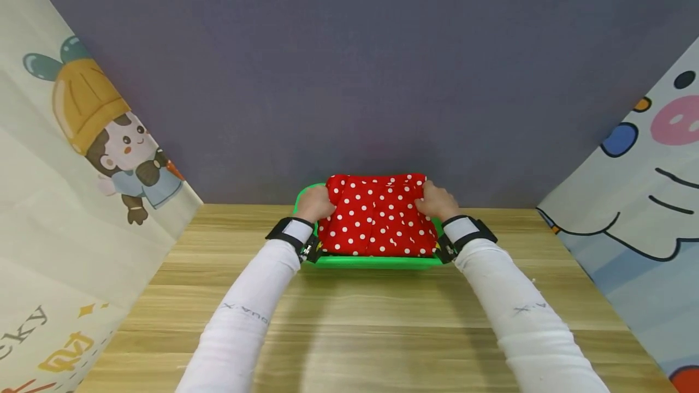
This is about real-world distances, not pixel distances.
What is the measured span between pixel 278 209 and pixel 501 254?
613 mm

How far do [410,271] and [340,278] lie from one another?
0.161m

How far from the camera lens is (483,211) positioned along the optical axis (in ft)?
2.491

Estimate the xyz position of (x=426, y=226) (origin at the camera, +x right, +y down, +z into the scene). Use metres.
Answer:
(0.170, 0.071, 0.546)

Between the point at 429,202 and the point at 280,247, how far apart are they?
279mm

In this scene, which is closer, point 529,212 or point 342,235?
point 342,235

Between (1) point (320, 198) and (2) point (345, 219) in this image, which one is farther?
(2) point (345, 219)

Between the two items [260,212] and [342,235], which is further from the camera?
[260,212]

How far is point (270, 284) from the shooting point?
33.1 centimetres

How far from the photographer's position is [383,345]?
18.52 inches

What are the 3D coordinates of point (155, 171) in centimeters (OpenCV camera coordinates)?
(-44.0, -6.4, 58.8)

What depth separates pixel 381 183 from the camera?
1.988 ft

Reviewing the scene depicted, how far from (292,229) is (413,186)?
0.301 m

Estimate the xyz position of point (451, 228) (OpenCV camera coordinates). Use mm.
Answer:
(163, 56, 395)

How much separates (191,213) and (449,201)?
0.685 meters

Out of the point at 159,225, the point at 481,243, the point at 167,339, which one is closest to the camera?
the point at 481,243

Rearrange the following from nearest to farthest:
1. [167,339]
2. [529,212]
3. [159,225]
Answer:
[167,339], [159,225], [529,212]

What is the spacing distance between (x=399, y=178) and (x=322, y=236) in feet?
0.768

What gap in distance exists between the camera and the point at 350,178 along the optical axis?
1.920ft

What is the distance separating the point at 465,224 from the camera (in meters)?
0.387

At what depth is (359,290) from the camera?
1.828ft

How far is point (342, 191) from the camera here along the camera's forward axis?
1.882 ft

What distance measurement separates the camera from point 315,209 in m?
0.441
